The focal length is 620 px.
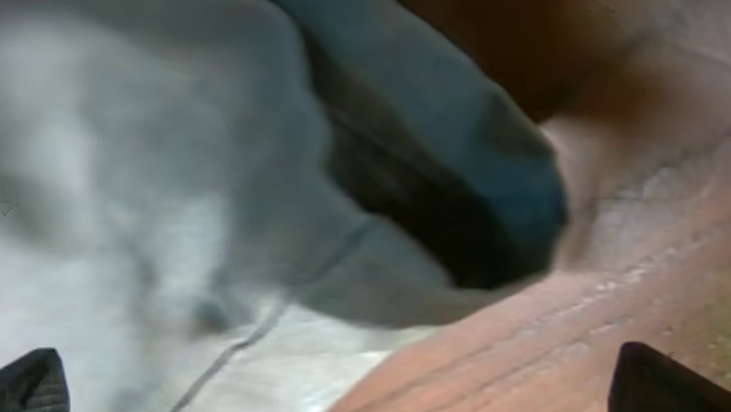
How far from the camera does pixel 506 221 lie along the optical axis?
0.320ft

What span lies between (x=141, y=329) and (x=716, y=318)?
0.346 ft

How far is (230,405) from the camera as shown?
12.9 centimetres

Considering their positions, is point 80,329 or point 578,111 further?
point 80,329

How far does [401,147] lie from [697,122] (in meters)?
0.04

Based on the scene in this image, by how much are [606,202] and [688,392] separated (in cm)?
3.0

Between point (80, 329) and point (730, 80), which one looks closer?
point (730, 80)

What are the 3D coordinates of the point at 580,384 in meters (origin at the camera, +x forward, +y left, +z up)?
(0.127, -0.043, -0.035)

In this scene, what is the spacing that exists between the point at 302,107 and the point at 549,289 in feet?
0.18

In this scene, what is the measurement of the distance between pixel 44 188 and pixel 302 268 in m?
0.04

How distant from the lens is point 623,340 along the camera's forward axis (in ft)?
0.39

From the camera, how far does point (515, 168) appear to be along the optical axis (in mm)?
91

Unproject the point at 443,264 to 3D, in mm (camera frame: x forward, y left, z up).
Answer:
(103, -13, -10)

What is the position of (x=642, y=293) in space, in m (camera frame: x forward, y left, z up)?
(0.111, -0.048, -0.015)

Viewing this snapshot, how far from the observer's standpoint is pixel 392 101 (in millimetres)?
84

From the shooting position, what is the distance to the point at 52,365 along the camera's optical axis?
92mm

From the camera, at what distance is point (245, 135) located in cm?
8.8

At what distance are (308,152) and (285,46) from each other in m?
0.02

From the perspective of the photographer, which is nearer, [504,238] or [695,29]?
[695,29]

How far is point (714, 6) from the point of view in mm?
78

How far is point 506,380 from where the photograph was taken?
12.7 cm
